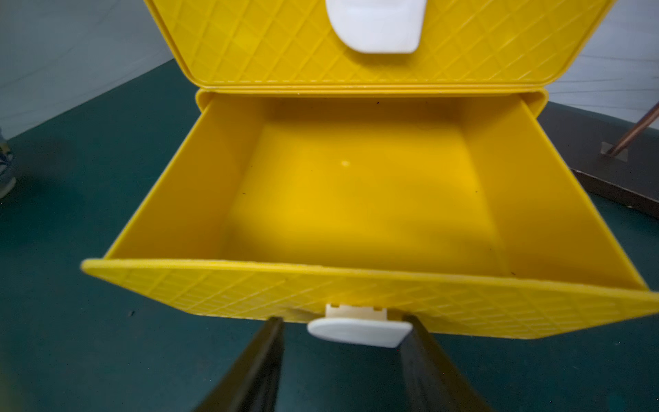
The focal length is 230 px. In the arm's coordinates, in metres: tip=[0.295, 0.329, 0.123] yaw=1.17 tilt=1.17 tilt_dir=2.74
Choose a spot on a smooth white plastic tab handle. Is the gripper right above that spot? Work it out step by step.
Smooth white plastic tab handle: pixel (358, 331)
Where the gripper would land: (344, 336)
Error right in the picture ~ 0.005 m
Error up in the picture ~ 0.000 m
Picture right, in the arm's axes = (cos(yaw), sin(yaw)) = (cos(1.17), sin(1.17)) = (0.390, 0.921)
Picture up, in the arm's axes = (-sin(yaw), cos(yaw)) = (-0.921, 0.390)
Move = error right * picture right + error up * picture up = 0.005 * (0.390, 0.921) + 0.000 * (-0.921, 0.390) = (0.002, 0.005) m
Target = tip + move = (0.295, 0.329) + (0.002, 0.005) = (0.297, 0.334) m
Distance to move = sqrt(0.002**2 + 0.005**2) = 0.005 m
Lined up (within 0.02 m)? 0.005 < 0.02, so yes
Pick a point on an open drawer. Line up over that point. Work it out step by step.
Open drawer: pixel (356, 199)
Where the gripper would land: (344, 336)
Error right in the picture ~ 0.012 m
Error up in the picture ~ 0.089 m
Picture right, in the arm's axes = (cos(yaw), sin(yaw)) = (cos(1.17), sin(1.17)) = (0.390, 0.921)
Picture up, in the arm's axes = (-sin(yaw), cos(yaw)) = (-0.921, 0.390)
Move = error right * picture right + error up * picture up = 0.012 * (0.390, 0.921) + 0.089 * (-0.921, 0.390) = (-0.077, 0.046) m
Target = tip + move = (0.295, 0.329) + (-0.077, 0.046) = (0.218, 0.375) m
Distance to move = sqrt((-0.077)**2 + 0.046**2) = 0.090 m
Lined up before moving (within 0.02 m)? 0.090 >= 0.02, so no
